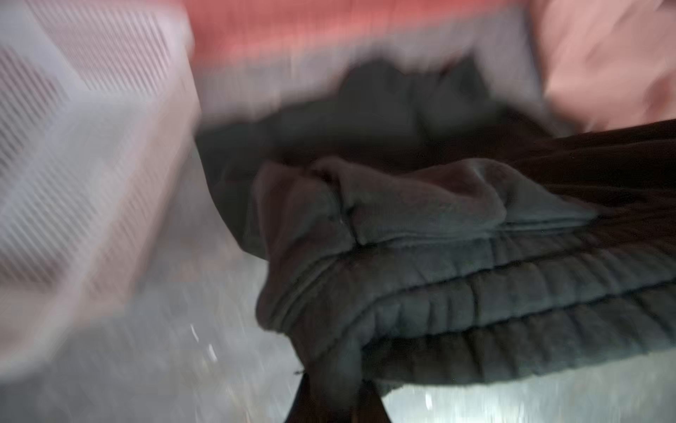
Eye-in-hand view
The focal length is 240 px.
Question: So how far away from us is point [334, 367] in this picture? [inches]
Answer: Point [334, 367] sits about 2.7in away.

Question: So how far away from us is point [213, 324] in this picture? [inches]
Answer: Point [213, 324] sits about 10.6in away.

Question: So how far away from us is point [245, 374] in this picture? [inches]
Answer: Point [245, 374] sits about 10.0in away.

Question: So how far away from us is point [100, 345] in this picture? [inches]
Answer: Point [100, 345] sits about 10.3in away.

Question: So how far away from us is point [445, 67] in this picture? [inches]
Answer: Point [445, 67] sits about 15.1in away.

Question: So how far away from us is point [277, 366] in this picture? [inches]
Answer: Point [277, 366] sits about 10.1in away.

